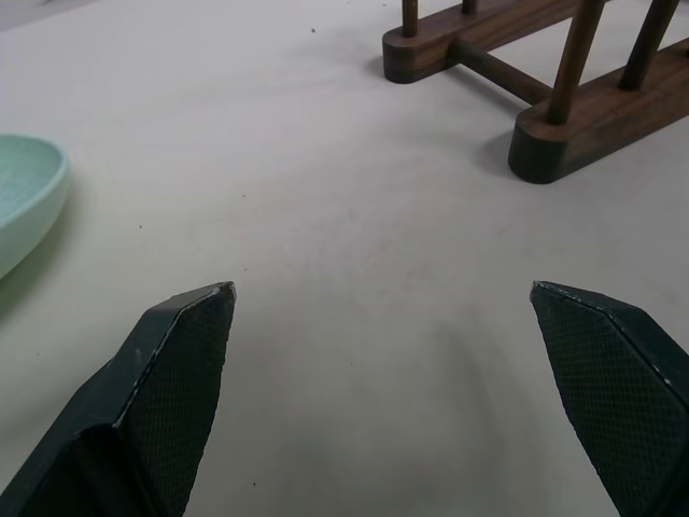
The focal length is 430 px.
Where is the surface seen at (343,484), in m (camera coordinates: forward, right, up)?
(0.099, 0.000, -0.052)

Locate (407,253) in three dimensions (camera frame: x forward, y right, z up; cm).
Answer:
(14.6, 2.1, 0.3)

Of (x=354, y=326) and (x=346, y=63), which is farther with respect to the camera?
(x=346, y=63)

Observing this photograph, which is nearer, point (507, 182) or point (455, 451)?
point (455, 451)

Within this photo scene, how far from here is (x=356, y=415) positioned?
0.359ft

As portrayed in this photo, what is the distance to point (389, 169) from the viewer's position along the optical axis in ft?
0.580

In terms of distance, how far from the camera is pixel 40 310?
144 millimetres

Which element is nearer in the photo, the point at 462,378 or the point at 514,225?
the point at 462,378

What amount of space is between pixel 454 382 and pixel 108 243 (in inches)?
5.32

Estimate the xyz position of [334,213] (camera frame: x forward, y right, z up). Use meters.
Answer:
(0.163, -0.004, 0.018)

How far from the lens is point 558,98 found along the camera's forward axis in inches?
6.12

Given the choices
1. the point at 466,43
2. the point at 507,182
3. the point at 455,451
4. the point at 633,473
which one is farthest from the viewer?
the point at 466,43

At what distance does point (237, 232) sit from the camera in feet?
0.529

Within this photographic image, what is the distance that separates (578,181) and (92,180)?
0.204 m

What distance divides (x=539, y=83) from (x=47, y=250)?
220 millimetres

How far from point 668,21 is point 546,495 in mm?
165

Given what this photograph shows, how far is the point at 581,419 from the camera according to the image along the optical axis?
0.265 feet

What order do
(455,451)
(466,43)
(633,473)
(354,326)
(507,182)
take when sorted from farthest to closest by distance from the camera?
(466,43), (507,182), (354,326), (455,451), (633,473)

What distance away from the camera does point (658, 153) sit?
167 millimetres

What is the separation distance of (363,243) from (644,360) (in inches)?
3.83

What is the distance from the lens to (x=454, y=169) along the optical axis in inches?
6.83

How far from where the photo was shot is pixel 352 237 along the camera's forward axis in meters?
0.154
